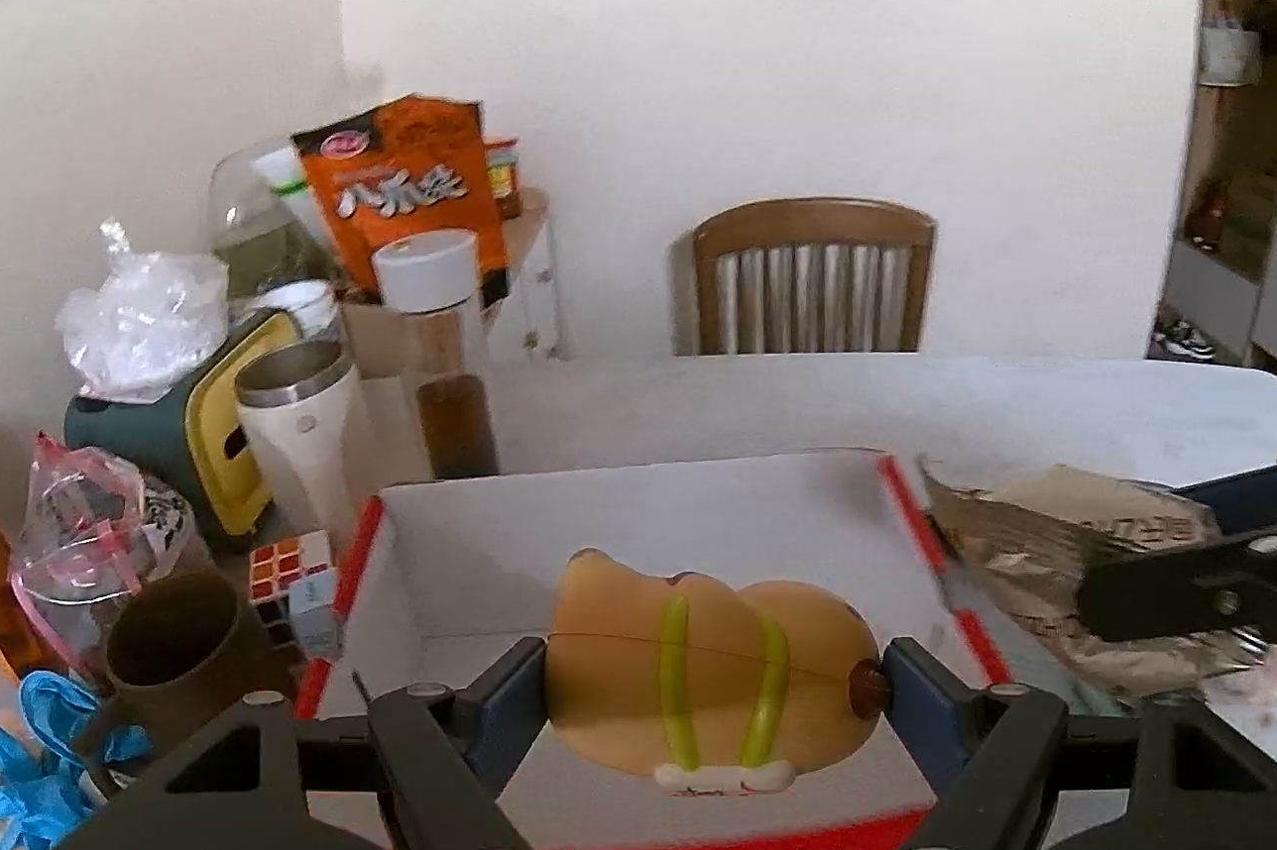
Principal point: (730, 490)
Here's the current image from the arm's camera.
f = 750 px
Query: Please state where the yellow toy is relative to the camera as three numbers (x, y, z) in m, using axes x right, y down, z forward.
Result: (-0.005, 0.038, 0.133)
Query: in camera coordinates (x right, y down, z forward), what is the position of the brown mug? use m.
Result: (-0.294, 0.096, 0.303)
